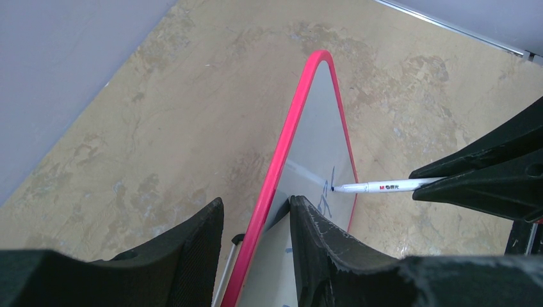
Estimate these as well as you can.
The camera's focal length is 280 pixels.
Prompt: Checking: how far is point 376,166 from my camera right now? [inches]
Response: I'd estimate 17.2 in.

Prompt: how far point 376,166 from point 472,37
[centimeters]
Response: Roughly 33.6 cm.

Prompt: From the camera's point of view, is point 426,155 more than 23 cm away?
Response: yes

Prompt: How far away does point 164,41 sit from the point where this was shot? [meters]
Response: Looks like 0.522 m.

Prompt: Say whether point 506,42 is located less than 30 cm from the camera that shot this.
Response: no

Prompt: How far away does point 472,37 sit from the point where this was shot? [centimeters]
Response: The depth is 51.9 cm.

